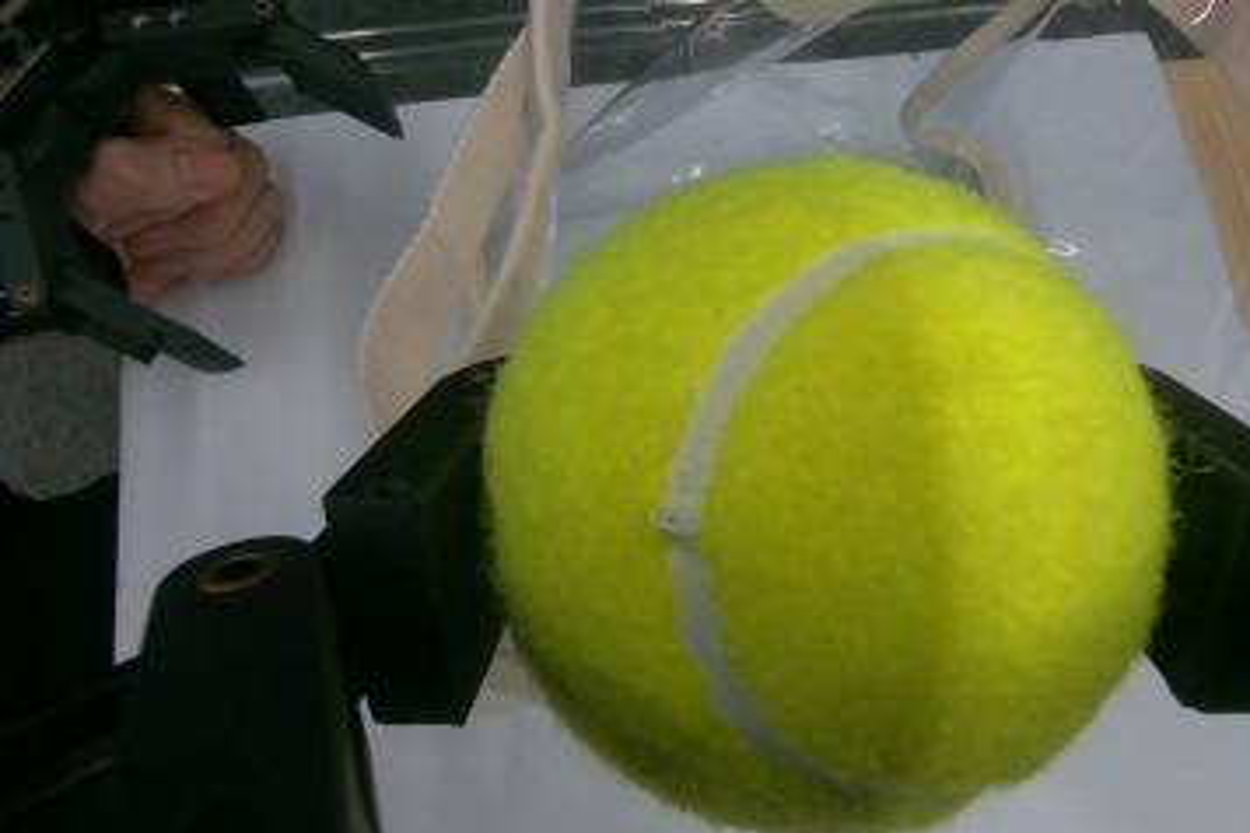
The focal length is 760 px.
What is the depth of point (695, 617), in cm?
6.2
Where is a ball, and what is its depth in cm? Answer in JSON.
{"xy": [824, 488], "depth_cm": 6.0}
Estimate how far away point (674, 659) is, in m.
0.064
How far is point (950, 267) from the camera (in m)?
0.066
